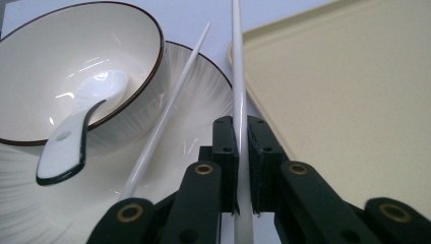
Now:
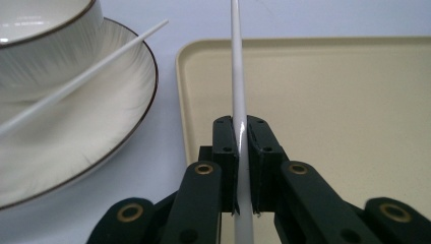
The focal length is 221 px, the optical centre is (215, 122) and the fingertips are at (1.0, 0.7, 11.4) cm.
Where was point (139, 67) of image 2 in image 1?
[203, 80]
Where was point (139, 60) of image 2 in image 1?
[201, 73]
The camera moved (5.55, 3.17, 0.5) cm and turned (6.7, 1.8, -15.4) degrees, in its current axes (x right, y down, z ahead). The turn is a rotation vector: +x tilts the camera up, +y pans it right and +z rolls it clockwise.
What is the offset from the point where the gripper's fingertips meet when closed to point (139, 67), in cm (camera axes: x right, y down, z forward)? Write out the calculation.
Match in image 1: (203, 80)
Lens distortion: small
Corrected for the turn = (203, 80) rotated by (-6.7, -1.8, 15.4) degrees = (204, 103)
Disparity in x = 204 - 139 = 65 px
Pixels from centre = 204 - 215 = -11 px
Depth = (focal length * move right - pixels from centre * move ahead) / disparity = (221 * 5.55 - (-11) * 0.5) / 65 = (1226.55 - (-5.5)) / 65 = 1232.05 / 65 = 19.0 cm
Right of the camera = (x - centre x) * depth / focal length = (139 - 215) * 19.0 / 221 = -6.5 cm
Down from the camera = (y - centre y) * depth / focal length = (67 - 122) * 19.0 / 221 = -4.7 cm
Offset = (right, down, depth) - fingertips = (-6.5, -4.7, 19.0) - (1.0, 0.7, 11.4) = (-7.5, -5.4, 7.6) cm
Between the fingers? no
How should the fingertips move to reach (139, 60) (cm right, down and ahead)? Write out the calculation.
Match in image 1: (201, 73)
Lens distortion: small
Corrected for the turn = (201, 73) rotated by (-6.7, -1.8, 15.4) degrees = (204, 96)
Disparity in x = 204 - 139 = 65 px
Pixels from centre = 204 - 215 = -11 px
Depth = (focal length * move right - pixels from centre * move ahead) / disparity = (221 * 5.55 - (-11) * 0.5) / 65 = (1226.55 - (-5.5)) / 65 = 1232.05 / 65 = 19.0 cm
Right of the camera = (x - centre x) * depth / focal length = (139 - 215) * 19.0 / 221 = -6.5 cm
Down from the camera = (y - centre y) * depth / focal length = (60 - 122) * 19.0 / 221 = -5.3 cm
Offset = (right, down, depth) - fingertips = (-6.5, -5.3, 19.0) - (1.0, 0.7, 11.4) = (-7.5, -6.0, 7.6) cm
Between the fingers? no
